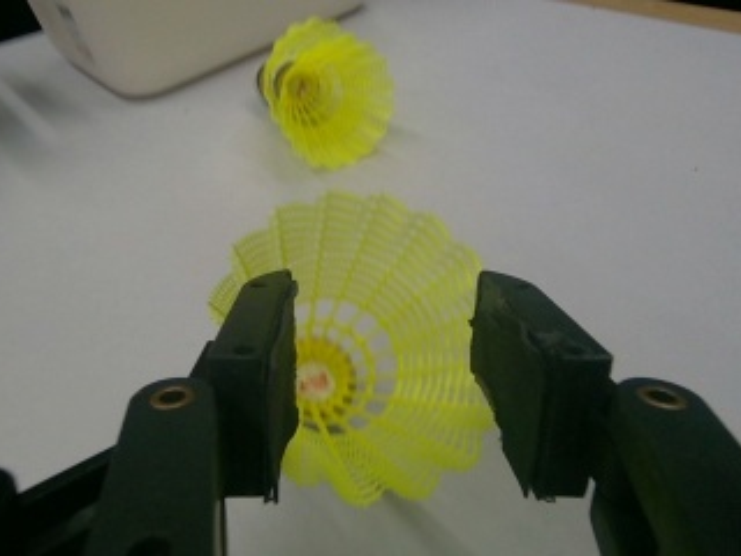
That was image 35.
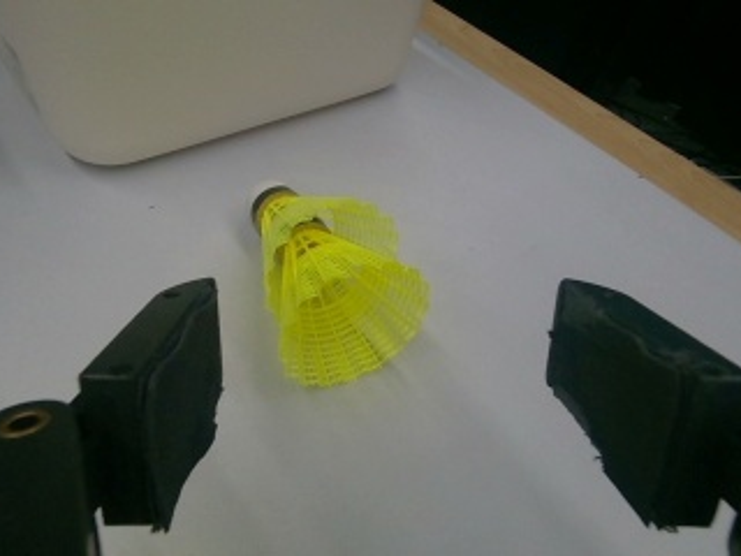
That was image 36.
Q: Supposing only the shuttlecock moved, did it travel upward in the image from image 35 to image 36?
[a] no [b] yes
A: [a]
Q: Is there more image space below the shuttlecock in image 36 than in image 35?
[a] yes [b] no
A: [b]
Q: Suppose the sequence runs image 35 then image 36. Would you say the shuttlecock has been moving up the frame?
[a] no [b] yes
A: [a]
